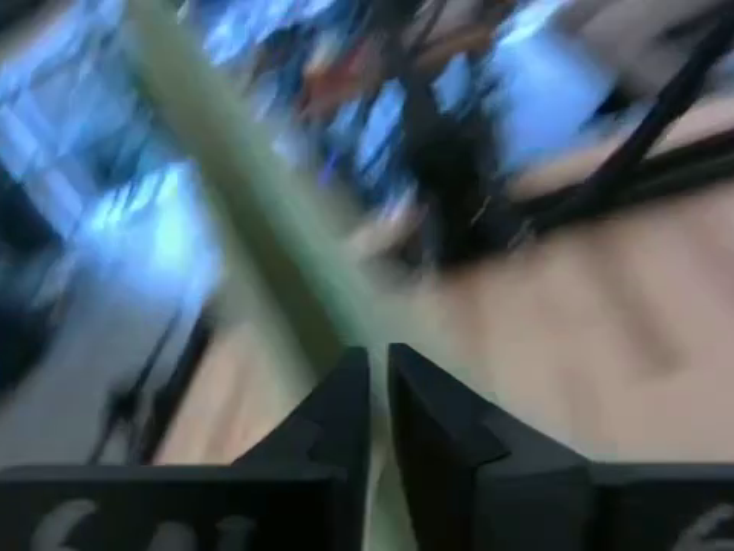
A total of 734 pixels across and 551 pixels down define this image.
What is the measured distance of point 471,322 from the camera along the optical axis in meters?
0.48

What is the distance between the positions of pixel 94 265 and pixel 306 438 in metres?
4.24

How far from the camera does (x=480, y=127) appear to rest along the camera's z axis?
0.49m

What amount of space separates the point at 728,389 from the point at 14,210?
418.6 cm

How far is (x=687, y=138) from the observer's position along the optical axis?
550mm

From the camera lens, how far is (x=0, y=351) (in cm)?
291.0

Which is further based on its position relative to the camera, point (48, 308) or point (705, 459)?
point (48, 308)

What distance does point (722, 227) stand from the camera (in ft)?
1.48

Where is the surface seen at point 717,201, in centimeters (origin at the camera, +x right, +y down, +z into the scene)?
(32.1, -6.8, 47.9)

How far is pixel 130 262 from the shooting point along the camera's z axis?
384.1 cm

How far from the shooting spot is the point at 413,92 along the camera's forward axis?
502 mm

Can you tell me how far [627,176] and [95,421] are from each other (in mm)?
2439

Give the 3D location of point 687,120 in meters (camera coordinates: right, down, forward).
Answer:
(0.359, -0.175, 0.584)

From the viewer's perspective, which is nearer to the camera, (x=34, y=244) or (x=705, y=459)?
(x=705, y=459)

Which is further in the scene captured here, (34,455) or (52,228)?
(52,228)

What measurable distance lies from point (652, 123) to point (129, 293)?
3.51 m

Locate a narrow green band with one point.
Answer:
(236,169)

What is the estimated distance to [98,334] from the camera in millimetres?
3030
